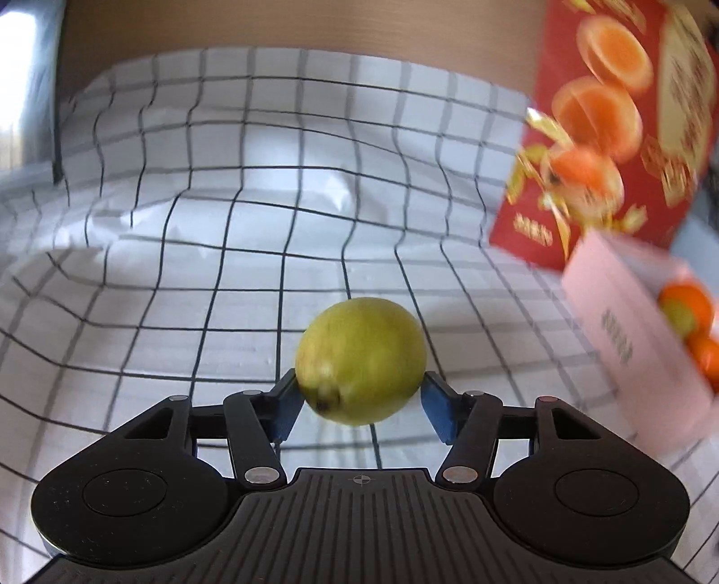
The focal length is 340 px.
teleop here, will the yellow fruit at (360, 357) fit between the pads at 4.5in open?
Yes.
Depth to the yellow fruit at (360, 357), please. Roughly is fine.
Roughly 5in.
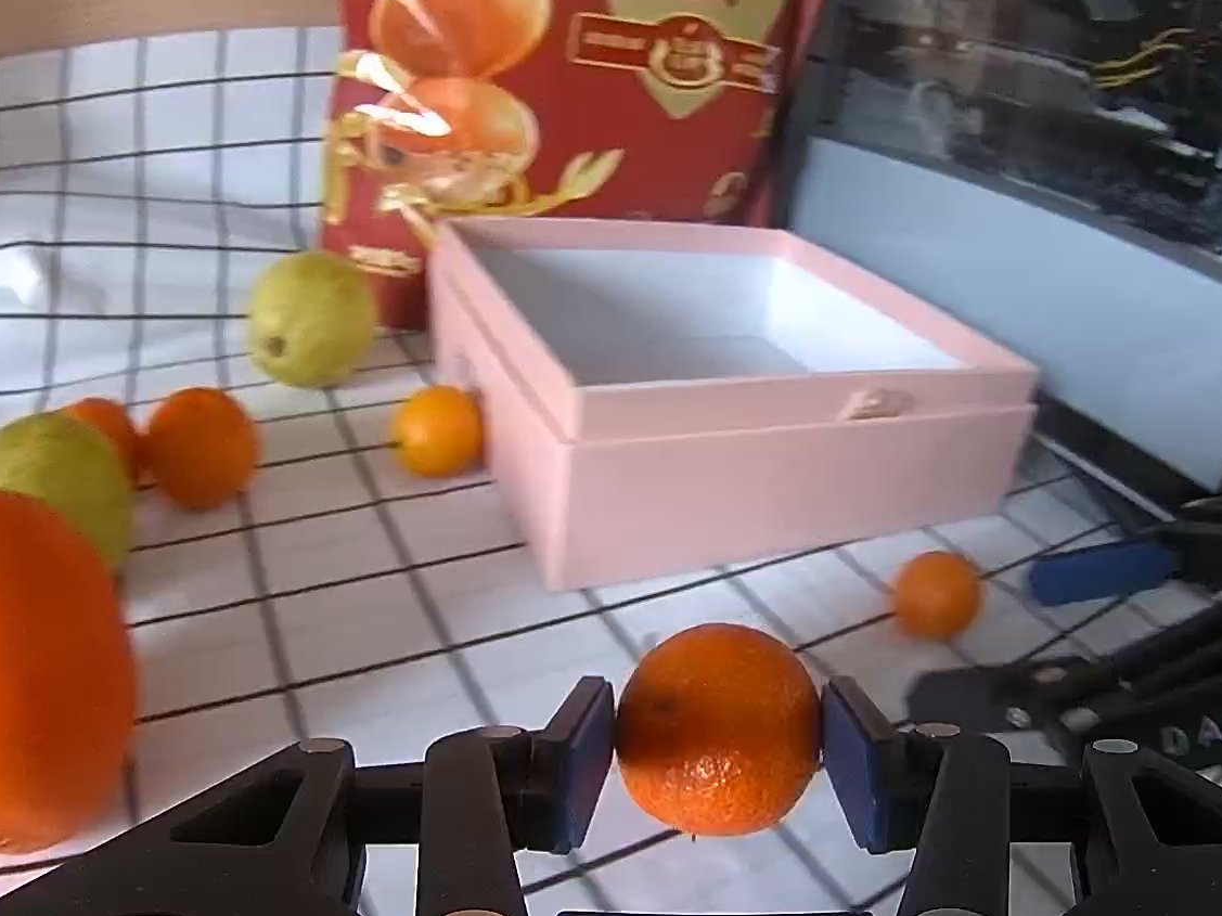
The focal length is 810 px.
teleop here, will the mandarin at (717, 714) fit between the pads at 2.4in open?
Yes.
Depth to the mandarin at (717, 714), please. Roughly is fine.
Roughly 5in.
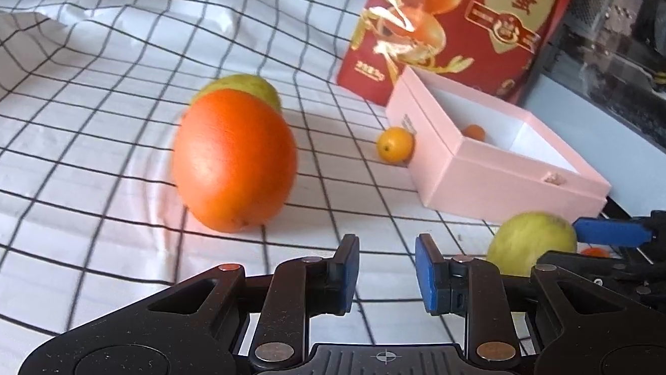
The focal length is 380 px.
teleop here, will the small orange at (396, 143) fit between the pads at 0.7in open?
No.
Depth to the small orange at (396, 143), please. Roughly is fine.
Roughly 13in.
